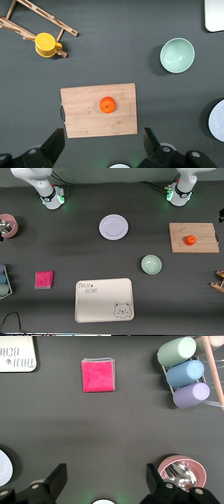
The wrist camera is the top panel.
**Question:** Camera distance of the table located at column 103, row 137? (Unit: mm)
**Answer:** Maybe 649 mm.

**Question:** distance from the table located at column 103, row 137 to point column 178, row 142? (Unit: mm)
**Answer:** They're about 361 mm apart.

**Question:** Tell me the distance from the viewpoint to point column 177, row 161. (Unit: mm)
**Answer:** It's roughly 99 mm from the lens.

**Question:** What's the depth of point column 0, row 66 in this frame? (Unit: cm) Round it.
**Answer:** About 59 cm.

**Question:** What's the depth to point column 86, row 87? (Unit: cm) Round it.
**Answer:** Approximately 60 cm.

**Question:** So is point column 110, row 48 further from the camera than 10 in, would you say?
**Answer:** yes

